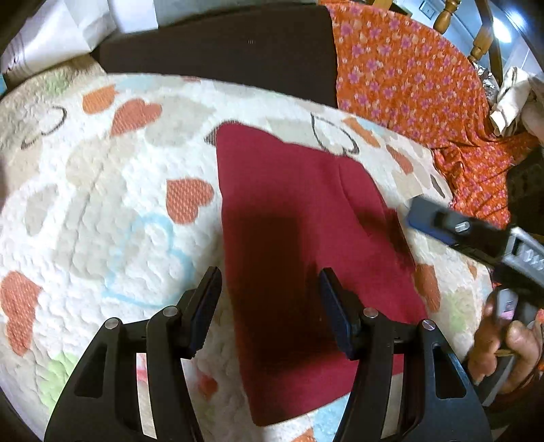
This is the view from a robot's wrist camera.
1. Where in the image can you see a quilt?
(102,204)
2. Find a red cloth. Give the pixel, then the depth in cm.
(299,258), 14 cm
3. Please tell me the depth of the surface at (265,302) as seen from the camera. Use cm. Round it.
13
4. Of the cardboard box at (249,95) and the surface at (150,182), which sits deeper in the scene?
not found
